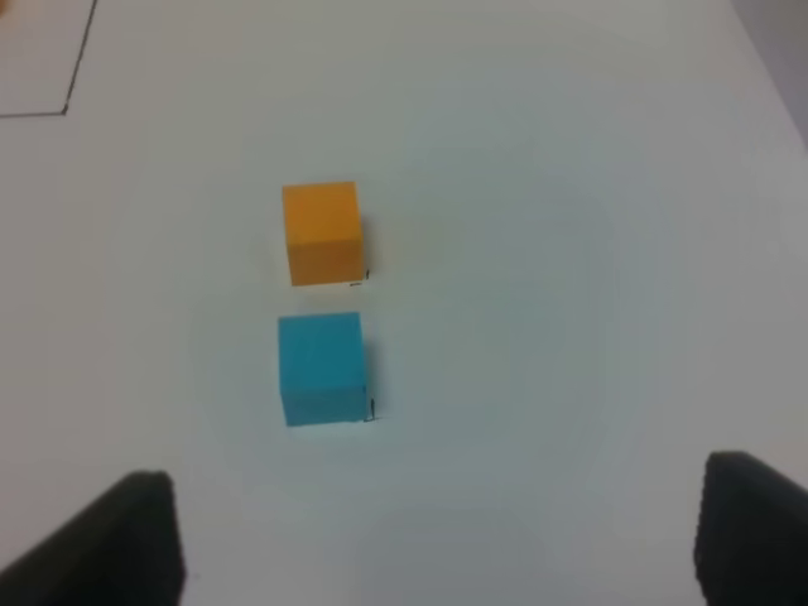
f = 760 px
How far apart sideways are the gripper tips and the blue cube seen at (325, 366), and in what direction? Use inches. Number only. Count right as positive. -1.6
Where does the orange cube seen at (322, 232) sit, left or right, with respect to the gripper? left
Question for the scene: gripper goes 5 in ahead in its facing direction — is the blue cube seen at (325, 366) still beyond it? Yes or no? yes
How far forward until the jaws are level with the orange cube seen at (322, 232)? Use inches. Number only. 11.2
